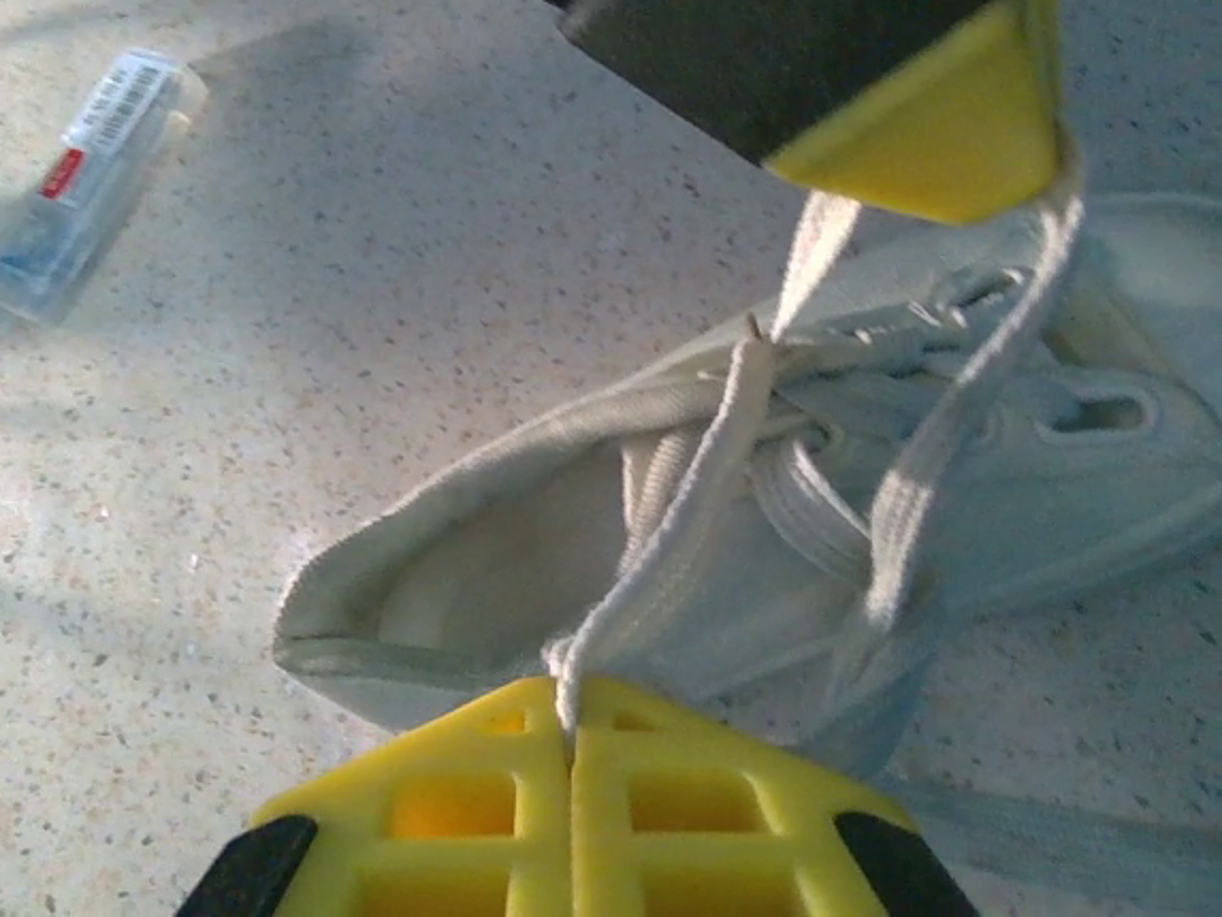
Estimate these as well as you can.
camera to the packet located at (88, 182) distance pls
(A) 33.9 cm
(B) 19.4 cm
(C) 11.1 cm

A

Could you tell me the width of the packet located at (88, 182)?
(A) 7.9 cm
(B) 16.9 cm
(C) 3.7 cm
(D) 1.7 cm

C

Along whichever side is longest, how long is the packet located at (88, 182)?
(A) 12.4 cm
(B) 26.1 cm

A

